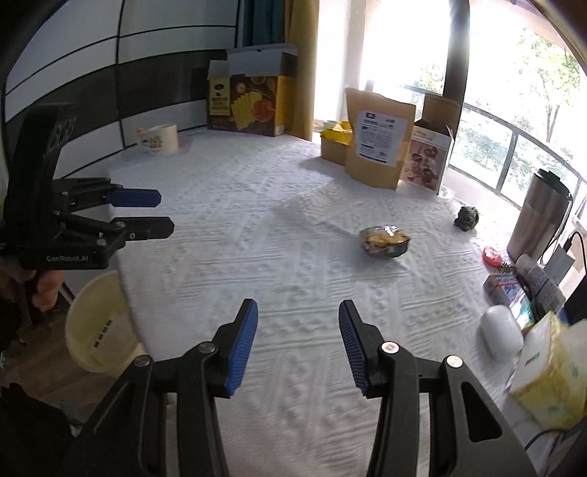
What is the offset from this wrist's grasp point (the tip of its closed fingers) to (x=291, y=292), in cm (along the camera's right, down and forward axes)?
(-0.6, 0.7, 7.8)

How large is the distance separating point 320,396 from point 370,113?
1.461 feet

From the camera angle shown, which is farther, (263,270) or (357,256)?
(357,256)

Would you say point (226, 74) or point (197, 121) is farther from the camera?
point (197, 121)

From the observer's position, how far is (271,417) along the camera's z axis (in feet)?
0.385

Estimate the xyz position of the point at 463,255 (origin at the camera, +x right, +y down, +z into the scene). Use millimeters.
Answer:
(242, 14, 260)

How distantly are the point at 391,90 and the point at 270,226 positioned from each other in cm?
235.9

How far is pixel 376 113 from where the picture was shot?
1.165 ft

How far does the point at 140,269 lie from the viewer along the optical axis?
214 millimetres

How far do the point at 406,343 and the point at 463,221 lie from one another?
274 mm

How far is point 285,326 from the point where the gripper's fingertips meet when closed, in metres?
0.058

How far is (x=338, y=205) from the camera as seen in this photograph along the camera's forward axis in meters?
0.343

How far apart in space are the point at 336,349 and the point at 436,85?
7.912 feet

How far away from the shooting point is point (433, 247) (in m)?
0.271

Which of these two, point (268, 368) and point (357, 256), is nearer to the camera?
point (268, 368)

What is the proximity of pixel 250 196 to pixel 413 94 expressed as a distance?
2243 millimetres

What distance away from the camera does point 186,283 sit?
206 millimetres

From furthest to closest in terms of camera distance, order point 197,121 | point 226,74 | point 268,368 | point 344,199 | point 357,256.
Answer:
point 197,121
point 226,74
point 344,199
point 357,256
point 268,368

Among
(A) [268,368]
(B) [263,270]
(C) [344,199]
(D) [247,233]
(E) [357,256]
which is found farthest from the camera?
(C) [344,199]

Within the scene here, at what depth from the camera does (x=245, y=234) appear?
275mm

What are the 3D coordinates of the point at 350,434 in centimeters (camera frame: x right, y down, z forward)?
(3.6, 12.5, 10.7)

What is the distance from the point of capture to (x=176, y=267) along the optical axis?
0.222 meters

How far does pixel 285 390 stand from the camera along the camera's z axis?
0.134 meters

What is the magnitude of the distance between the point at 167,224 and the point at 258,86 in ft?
2.187

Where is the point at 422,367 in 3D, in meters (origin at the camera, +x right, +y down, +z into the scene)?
(0.048, 0.047, 0.067)

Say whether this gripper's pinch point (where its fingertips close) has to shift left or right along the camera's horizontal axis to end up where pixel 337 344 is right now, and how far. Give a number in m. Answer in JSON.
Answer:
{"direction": "right", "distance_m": 0.031}

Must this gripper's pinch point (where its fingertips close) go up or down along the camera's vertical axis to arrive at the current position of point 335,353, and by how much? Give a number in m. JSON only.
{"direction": "down", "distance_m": 0.047}
